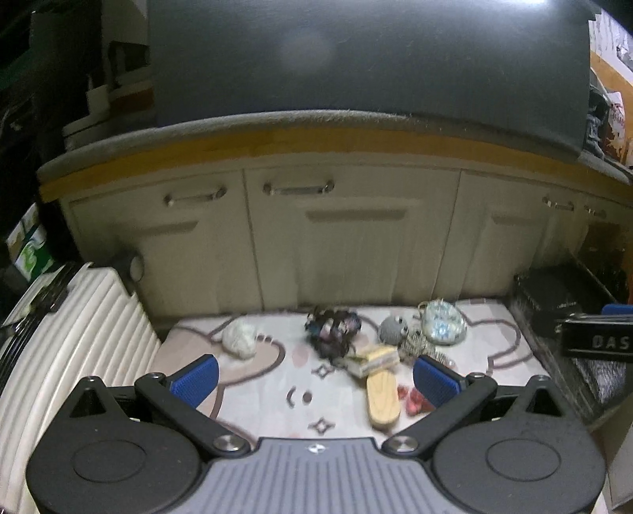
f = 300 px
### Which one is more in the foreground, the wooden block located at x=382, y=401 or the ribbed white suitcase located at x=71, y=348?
The ribbed white suitcase.

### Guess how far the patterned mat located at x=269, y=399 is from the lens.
Approx. 41.9 centimeters.

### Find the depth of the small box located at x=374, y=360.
Approx. 43.6 centimeters.

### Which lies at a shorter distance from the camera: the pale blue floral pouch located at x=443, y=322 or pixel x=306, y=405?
Pixel x=306, y=405.

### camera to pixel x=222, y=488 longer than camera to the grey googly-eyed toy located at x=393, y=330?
No.

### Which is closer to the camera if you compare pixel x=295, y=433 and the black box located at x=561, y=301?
Pixel x=295, y=433.

